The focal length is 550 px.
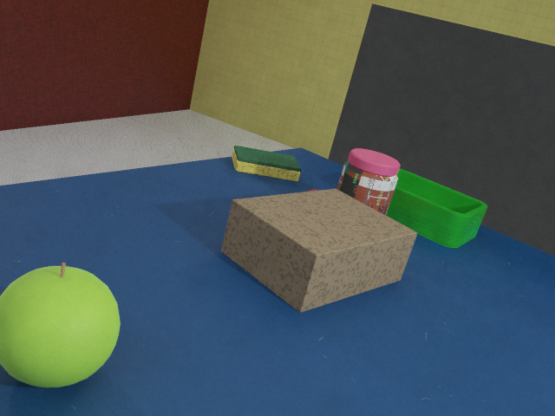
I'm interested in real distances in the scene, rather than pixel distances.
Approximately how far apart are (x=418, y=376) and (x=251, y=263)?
0.652 ft

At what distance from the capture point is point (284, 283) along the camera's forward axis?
0.541m

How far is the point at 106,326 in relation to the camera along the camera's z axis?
0.354 metres

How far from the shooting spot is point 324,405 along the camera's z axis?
418mm

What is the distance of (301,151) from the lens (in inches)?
43.01

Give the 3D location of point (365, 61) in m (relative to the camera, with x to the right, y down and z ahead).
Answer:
(0.186, -0.309, 1.160)

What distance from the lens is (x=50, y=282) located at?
34.7cm

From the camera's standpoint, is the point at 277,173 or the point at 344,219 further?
the point at 277,173

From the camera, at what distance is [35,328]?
328 millimetres

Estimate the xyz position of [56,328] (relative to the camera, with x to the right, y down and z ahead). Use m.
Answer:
(-0.135, 0.073, 0.331)

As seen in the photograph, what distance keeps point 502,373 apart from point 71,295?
0.396 metres

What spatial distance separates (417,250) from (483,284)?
3.75 inches

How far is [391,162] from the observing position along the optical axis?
718mm

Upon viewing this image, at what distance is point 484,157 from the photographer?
3.428 ft

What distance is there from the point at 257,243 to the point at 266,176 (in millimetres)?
339

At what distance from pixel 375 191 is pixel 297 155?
0.371m

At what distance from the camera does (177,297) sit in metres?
0.504

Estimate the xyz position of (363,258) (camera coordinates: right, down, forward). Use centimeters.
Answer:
(8.9, 5.3, 56.9)

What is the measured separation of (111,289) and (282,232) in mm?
169
